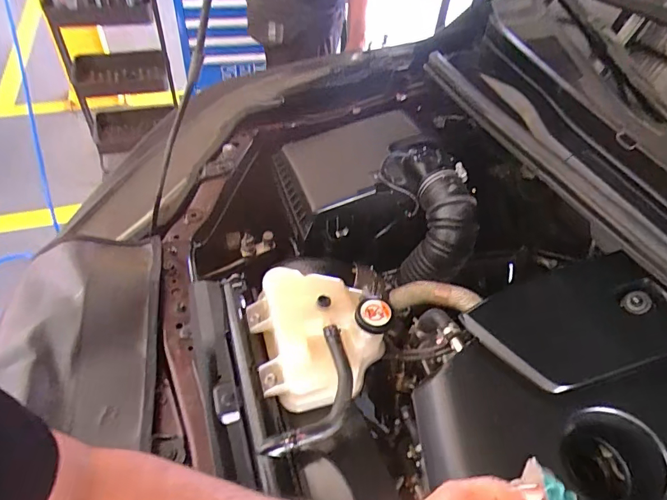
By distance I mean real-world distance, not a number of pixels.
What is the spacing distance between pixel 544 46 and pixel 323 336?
0.733 meters

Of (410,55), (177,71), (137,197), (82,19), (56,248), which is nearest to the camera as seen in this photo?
(56,248)

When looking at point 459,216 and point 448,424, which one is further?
point 459,216

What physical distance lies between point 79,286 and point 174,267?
12.3cm

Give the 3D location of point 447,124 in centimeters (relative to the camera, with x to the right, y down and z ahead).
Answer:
(27.6, -30.4, 105.1)

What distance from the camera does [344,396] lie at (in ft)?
1.640

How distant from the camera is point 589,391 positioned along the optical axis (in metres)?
0.472

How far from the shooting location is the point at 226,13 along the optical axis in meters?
1.859

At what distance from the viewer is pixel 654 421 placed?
0.454 metres

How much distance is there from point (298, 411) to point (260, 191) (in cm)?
46.4

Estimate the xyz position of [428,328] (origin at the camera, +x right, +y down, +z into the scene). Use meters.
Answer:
(0.129, 0.107, 0.589)

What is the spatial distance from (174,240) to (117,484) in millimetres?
428

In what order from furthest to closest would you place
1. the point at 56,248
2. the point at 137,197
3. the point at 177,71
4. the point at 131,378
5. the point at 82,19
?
the point at 177,71 → the point at 82,19 → the point at 137,197 → the point at 56,248 → the point at 131,378

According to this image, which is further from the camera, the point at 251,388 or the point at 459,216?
the point at 459,216

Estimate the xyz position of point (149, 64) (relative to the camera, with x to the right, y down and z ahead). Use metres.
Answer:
(-0.886, -0.891, 2.090)

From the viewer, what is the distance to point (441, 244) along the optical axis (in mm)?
718

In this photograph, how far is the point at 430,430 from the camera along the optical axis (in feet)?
1.614

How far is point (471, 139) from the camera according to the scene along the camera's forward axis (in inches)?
42.31

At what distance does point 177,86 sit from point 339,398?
2.097m

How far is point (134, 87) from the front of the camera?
209.8cm

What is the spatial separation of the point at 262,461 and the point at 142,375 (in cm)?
19.4

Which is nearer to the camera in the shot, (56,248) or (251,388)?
(251,388)

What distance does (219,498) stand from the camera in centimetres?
32.2
